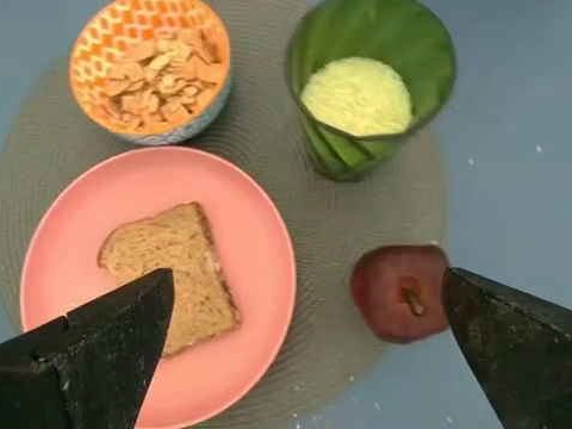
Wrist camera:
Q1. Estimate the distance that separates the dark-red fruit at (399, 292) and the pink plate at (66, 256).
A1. Close to 23.8 cm.

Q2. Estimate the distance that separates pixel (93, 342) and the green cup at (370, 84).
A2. Close to 23.3 cm.

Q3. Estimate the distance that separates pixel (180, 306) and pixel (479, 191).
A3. Close to 24.2 cm.

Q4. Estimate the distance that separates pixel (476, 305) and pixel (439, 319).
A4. Close to 13.2 cm.

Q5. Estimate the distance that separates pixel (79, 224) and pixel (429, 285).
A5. Close to 24.9 cm.

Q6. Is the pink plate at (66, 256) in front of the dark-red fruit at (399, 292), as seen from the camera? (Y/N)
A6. N.

